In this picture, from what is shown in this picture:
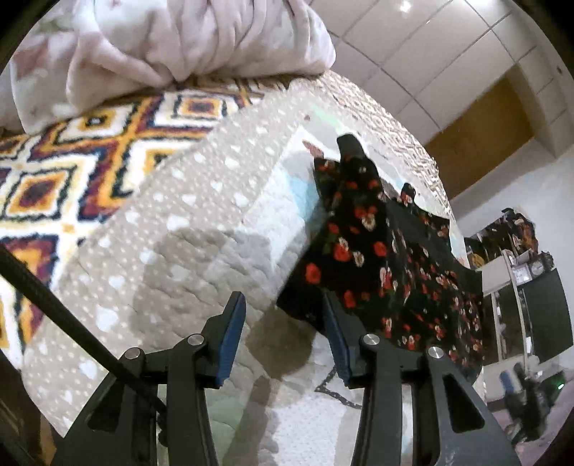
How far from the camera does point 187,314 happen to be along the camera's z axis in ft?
0.45

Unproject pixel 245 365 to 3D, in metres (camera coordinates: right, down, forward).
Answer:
(-0.029, 0.089, 0.138)

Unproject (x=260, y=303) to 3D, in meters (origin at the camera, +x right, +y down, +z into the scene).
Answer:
(-0.020, 0.050, 0.172)

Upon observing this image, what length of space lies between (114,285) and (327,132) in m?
0.44

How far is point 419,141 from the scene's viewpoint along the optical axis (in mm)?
1734

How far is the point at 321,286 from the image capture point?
0.15m

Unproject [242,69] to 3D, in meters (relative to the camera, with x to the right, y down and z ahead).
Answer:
(-0.082, -0.330, 0.325)

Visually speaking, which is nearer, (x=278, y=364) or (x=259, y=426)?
(x=259, y=426)

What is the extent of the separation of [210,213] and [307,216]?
0.11 meters

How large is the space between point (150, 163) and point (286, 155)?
0.567 feet

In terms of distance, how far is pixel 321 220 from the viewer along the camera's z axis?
259mm

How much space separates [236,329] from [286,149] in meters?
0.26

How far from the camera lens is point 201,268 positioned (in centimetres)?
15.9

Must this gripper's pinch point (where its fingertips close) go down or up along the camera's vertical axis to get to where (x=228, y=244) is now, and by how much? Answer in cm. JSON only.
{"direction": "up", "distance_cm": 3.1}

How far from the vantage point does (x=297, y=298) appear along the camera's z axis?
14.8cm

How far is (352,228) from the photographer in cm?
17.7

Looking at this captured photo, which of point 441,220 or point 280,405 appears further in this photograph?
point 441,220

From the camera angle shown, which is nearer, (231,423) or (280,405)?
(231,423)

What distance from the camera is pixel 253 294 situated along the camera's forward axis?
172 millimetres

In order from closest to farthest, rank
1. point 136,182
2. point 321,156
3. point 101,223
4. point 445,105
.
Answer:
point 101,223, point 136,182, point 321,156, point 445,105

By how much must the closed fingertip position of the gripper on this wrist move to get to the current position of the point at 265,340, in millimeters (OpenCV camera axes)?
(-15, 42, 26)

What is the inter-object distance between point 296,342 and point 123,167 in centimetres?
22.5

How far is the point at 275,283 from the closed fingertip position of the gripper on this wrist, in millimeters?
58

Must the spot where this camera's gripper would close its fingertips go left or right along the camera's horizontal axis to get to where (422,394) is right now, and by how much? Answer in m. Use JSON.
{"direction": "right", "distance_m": 0.048}

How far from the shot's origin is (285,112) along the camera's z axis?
357 millimetres

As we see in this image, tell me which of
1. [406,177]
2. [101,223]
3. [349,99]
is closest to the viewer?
[101,223]

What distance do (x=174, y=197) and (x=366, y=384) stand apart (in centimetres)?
18.9
